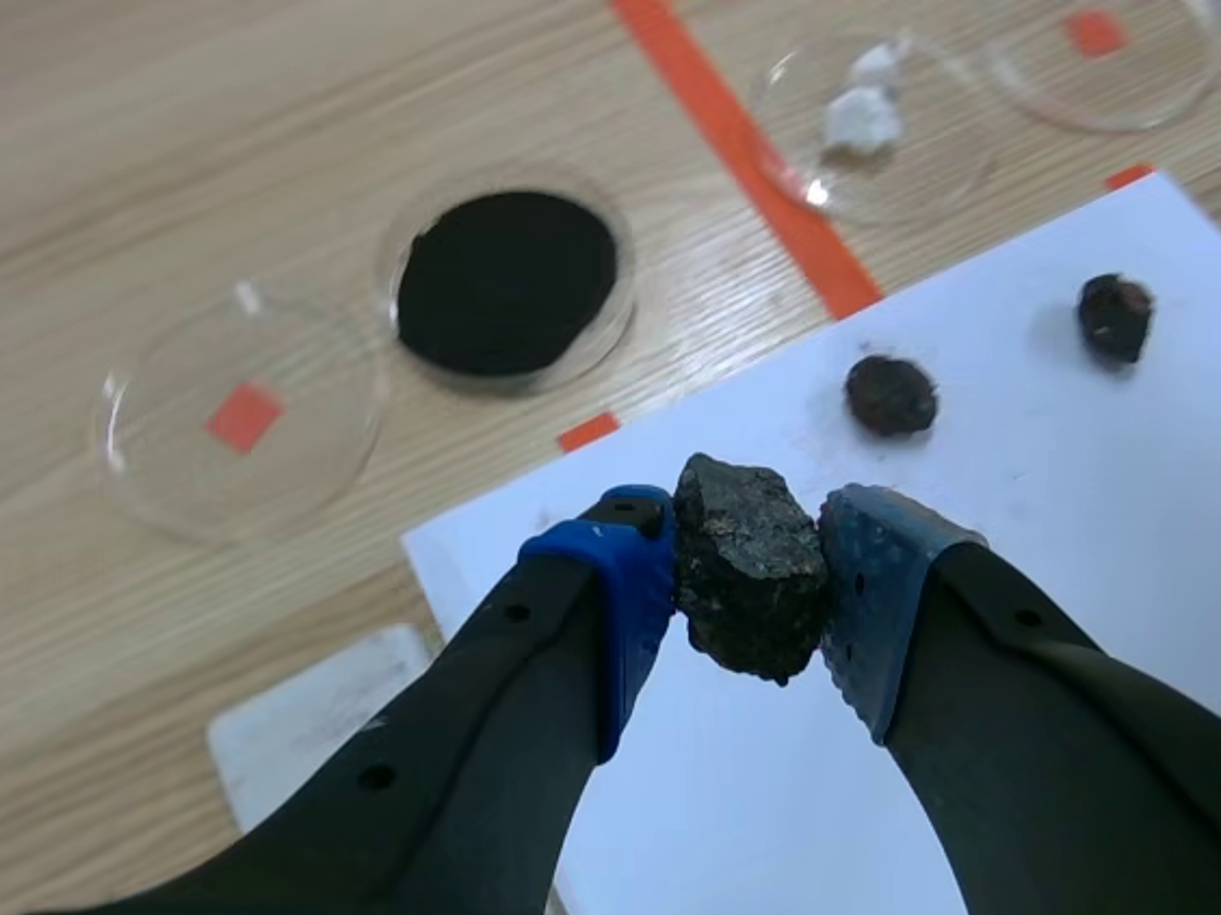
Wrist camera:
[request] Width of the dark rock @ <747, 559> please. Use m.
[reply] From the image, the width of the dark rock @ <747, 559> is estimated at 0.024 meters.
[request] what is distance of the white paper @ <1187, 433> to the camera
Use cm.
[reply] The distance between the lens and the white paper @ <1187, 433> is 27.0 centimeters.
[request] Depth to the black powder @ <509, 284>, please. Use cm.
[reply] Looking through the camera, the black powder @ <509, 284> is about 29.7 centimeters away.
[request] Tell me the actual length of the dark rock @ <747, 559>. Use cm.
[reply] The estimate for the length of the dark rock @ <747, 559> is 3.5 centimeters.
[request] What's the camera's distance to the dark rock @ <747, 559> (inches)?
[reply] The dark rock @ <747, 559> lies at roughly 5.3 inches from the camera.
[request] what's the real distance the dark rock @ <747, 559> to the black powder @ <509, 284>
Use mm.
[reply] The dark rock @ <747, 559> and the black powder @ <509, 284> are 198 millimeters apart.
